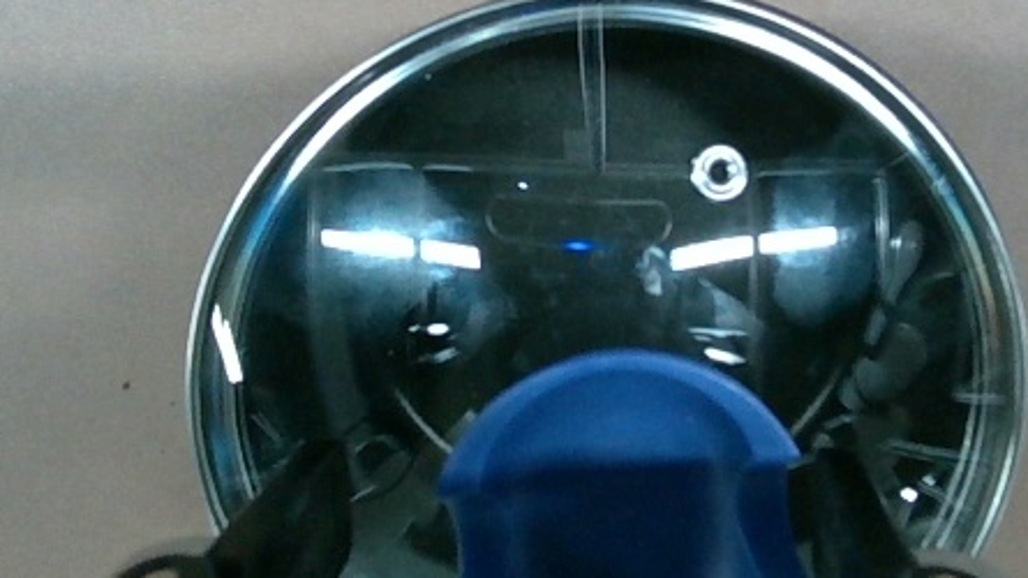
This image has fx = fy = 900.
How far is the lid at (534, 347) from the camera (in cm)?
18.0
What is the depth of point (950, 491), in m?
0.185
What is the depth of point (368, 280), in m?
0.180
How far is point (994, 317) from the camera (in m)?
0.177
